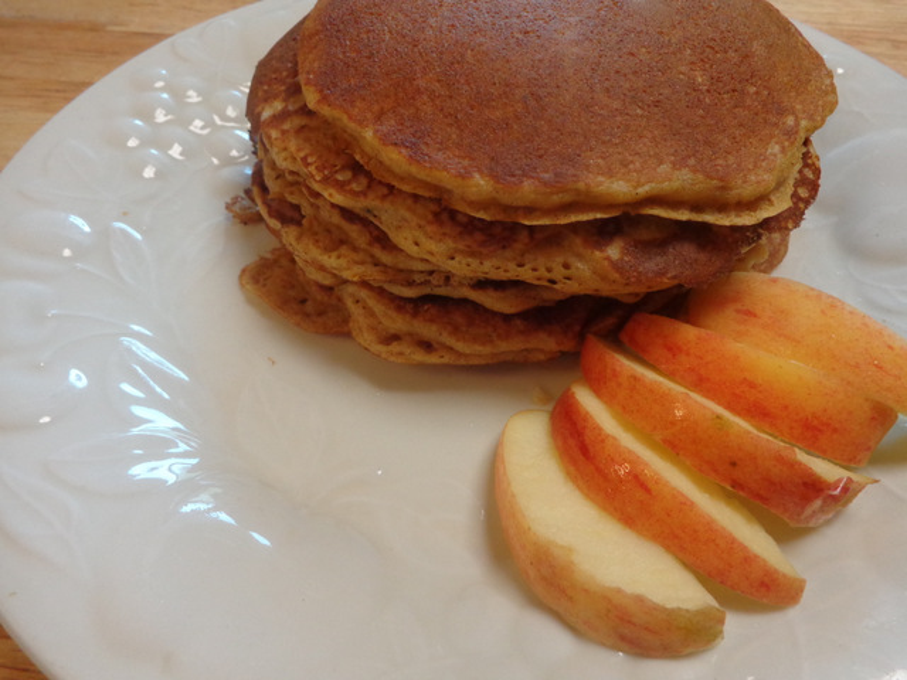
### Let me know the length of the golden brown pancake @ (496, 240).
Approximately 10.6 cm.

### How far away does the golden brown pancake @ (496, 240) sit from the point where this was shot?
About 23.5 cm.

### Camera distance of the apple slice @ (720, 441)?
21.9 cm.

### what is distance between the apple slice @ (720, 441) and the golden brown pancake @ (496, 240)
About 6.4 cm.

